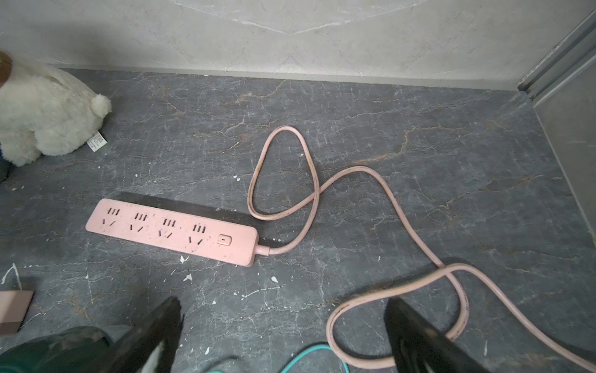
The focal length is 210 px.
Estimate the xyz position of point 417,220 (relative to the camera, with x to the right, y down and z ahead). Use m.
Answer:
(0.178, 0.042, 0.283)

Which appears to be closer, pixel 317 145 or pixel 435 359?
pixel 435 359

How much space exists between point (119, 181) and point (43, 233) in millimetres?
117

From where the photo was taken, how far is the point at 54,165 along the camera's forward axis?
0.348 m

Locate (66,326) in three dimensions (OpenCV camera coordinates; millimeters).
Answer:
(-265, 156, 250)

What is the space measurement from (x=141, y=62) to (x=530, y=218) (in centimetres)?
72.1

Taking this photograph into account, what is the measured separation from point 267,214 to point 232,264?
0.075 metres

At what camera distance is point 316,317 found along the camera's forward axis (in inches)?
9.55

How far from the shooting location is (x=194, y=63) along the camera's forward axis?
0.430 m

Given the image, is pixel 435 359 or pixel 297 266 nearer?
pixel 435 359

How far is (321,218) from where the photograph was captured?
0.291 meters

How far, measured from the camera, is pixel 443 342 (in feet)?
0.214

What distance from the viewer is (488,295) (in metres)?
0.243

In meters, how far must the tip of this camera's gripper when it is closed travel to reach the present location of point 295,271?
0.176

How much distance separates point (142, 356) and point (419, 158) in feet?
1.212

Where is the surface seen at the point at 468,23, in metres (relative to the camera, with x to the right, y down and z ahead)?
(0.274, -0.230, 0.316)

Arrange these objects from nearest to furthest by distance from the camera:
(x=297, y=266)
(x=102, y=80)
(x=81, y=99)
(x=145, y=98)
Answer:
(x=297, y=266), (x=81, y=99), (x=145, y=98), (x=102, y=80)

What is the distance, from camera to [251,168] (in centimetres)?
32.8

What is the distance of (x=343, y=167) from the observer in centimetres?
32.2

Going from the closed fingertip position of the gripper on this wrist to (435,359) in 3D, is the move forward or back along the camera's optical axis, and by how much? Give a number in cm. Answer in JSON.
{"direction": "back", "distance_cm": 3.0}

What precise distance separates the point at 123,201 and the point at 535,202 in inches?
23.10

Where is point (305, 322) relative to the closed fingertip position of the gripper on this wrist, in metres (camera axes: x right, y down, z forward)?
(0.020, 0.095, 0.146)

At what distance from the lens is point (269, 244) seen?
11.01 inches

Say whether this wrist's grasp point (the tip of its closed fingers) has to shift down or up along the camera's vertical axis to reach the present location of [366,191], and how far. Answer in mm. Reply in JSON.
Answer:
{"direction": "up", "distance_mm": 44}

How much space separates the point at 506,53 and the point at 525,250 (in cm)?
28.9

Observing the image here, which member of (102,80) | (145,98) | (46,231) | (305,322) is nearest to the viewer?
(305,322)
